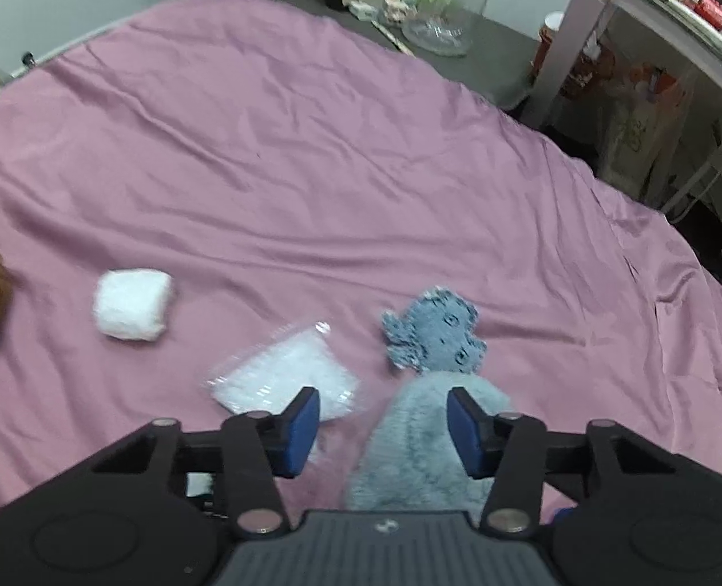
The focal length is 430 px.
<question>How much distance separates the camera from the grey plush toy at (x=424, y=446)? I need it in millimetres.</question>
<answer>178 mm</answer>
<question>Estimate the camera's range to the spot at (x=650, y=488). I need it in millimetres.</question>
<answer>57 mm</answer>
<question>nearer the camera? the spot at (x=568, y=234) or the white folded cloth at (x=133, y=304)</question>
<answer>the white folded cloth at (x=133, y=304)</answer>
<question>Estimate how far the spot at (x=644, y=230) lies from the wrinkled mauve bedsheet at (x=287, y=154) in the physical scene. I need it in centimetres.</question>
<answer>37.4 cm</answer>
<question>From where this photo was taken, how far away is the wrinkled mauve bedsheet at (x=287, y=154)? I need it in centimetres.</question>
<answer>34.6 cm</answer>
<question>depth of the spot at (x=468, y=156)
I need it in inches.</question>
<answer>15.0 in</answer>
